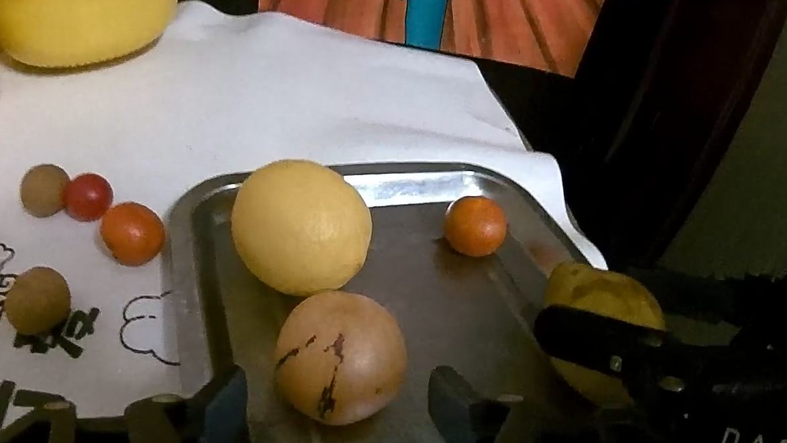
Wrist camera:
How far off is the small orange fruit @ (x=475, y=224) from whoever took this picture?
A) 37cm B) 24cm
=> B
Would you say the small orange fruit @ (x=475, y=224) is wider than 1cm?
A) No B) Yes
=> B
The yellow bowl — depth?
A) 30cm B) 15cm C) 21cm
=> A
